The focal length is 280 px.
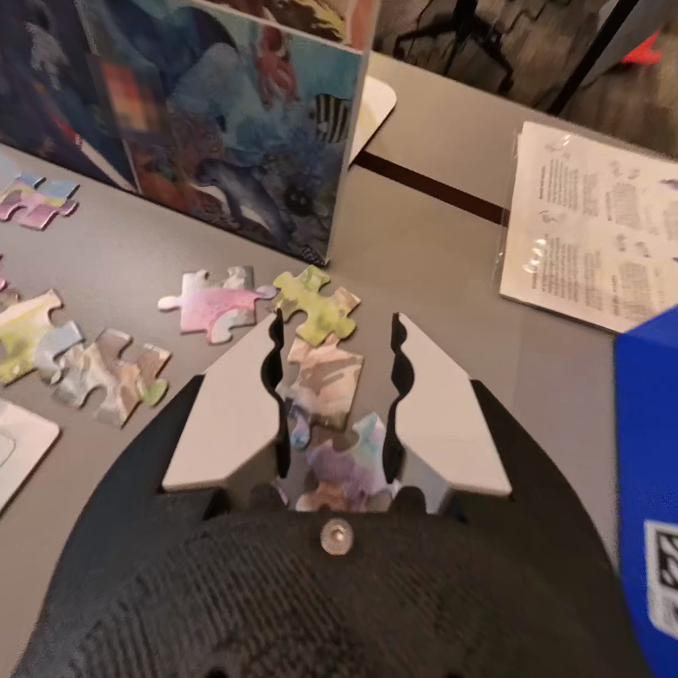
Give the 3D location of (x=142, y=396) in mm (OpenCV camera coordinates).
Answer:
(-112, 32, 162)

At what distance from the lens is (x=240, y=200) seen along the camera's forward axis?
0.620 ft

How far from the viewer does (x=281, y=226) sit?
0.626 ft

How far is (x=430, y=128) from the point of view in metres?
0.277

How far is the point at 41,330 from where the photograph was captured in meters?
0.172

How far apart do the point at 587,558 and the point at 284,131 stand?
0.635 ft

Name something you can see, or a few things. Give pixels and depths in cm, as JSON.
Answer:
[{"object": "bagged paper sheet", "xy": [594, 224], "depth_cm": 23.8}, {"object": "blue bin", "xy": [649, 458], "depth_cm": 14.7}]

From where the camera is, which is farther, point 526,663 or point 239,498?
point 239,498

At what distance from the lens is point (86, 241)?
0.200 metres

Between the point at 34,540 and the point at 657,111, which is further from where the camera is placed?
the point at 657,111

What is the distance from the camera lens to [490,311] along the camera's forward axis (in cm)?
20.0

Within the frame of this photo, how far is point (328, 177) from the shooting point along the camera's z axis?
15.8 centimetres

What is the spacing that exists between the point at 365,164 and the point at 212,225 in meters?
0.141

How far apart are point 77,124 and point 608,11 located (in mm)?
2232

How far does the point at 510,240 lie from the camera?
0.225 metres

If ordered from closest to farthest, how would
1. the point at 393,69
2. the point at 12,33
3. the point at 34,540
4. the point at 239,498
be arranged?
the point at 239,498, the point at 34,540, the point at 12,33, the point at 393,69

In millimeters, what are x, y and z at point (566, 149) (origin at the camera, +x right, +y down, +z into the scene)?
(219, -182, 274)

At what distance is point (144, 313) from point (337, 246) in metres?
0.138
